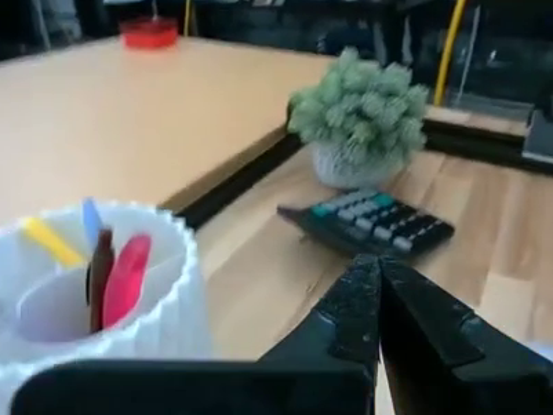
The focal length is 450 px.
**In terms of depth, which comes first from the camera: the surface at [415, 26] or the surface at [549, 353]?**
the surface at [549, 353]

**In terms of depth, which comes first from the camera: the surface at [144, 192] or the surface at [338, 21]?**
the surface at [144, 192]

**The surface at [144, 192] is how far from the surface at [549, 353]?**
0.43 meters

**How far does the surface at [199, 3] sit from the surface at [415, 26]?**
1.14 meters

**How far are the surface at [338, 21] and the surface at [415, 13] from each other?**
0.42 meters

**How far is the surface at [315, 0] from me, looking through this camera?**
2.12 meters

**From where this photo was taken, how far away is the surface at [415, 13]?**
2.24 meters

